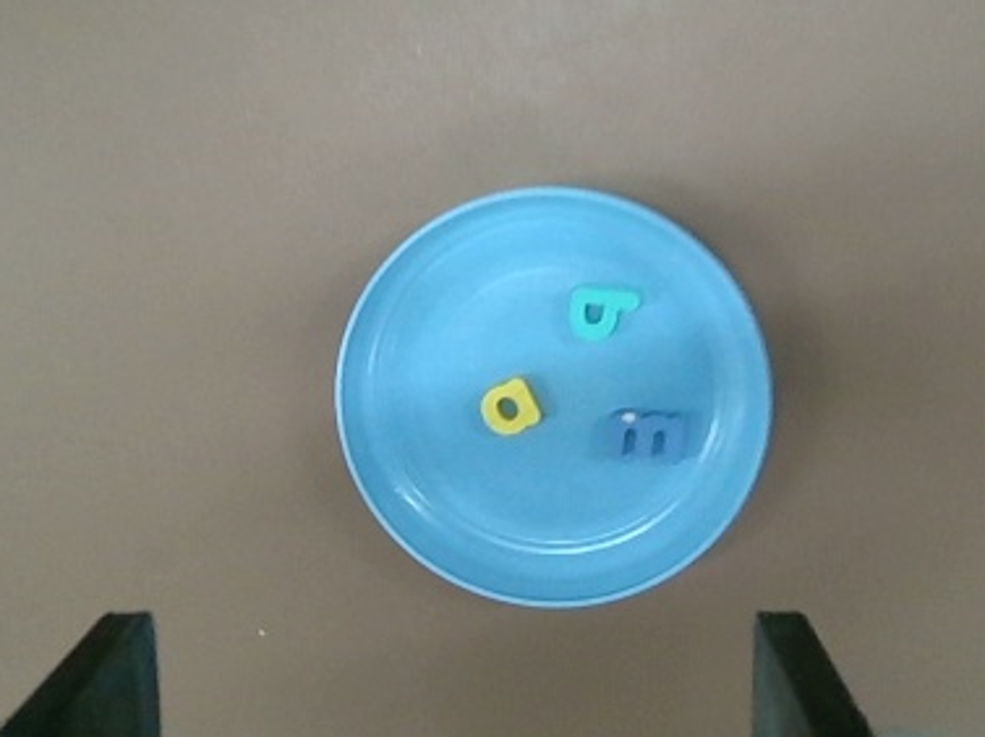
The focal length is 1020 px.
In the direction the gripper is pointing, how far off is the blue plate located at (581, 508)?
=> Close to 12.2 in.
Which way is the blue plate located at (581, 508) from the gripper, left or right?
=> Going by the photo, right.
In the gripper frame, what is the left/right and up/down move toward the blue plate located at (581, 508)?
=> Move 1.5 in right and 3.4 in down.
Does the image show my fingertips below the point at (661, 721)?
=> No.
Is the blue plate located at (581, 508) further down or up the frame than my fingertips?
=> The blue plate located at (581, 508) is further up in the frame.
